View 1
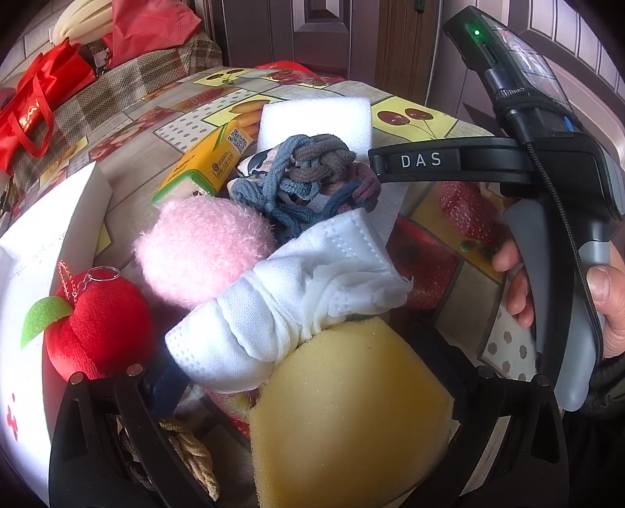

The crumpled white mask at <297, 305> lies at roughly 7.7 centimetres from the camera.
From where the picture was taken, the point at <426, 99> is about 36.0 centimetres away.
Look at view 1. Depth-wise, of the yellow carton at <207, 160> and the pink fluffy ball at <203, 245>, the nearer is the pink fluffy ball.
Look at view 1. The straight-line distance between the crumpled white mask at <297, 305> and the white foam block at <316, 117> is 15.6 centimetres.
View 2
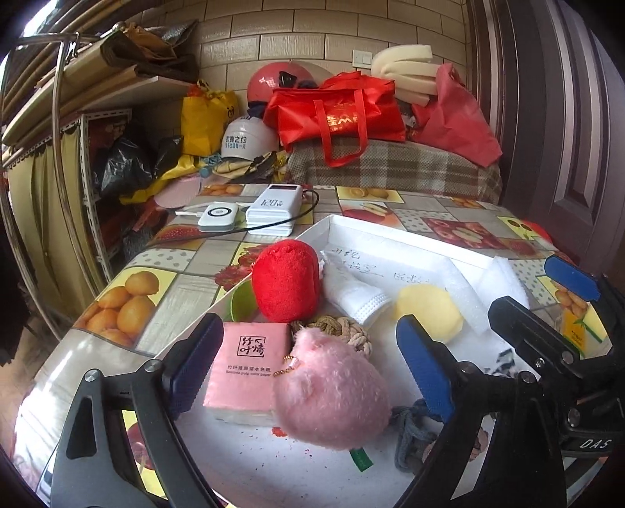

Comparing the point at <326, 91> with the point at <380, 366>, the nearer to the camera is the point at <380, 366>.
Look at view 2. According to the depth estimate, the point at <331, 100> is 59.1 centimetres from the camera.
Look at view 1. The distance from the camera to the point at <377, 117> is 24.7 centimetres.
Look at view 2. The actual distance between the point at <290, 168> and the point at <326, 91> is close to 26.4 centimetres.
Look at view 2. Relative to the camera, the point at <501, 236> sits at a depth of 39.2 centimetres.
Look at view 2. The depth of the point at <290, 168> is 68.9 centimetres.
